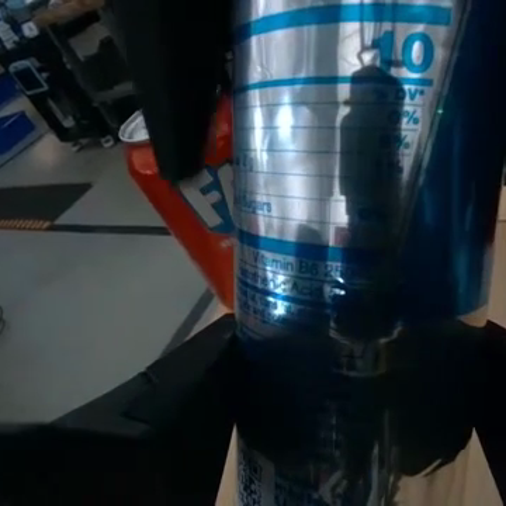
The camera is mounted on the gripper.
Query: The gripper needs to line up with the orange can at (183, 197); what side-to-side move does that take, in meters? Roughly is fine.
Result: 0.07 meters left
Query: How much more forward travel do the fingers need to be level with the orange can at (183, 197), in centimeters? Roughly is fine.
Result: 12 centimeters
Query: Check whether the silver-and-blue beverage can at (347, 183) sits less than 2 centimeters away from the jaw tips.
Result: No
